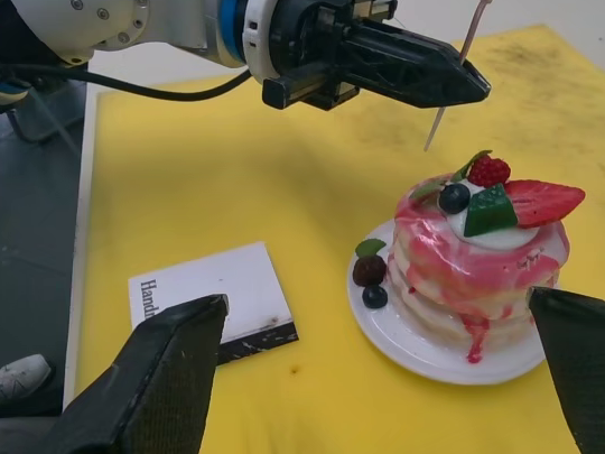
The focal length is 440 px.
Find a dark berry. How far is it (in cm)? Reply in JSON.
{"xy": [453, 202], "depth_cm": 20.4}
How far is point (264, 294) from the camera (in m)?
0.258
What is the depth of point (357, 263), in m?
0.256
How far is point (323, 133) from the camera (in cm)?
37.7
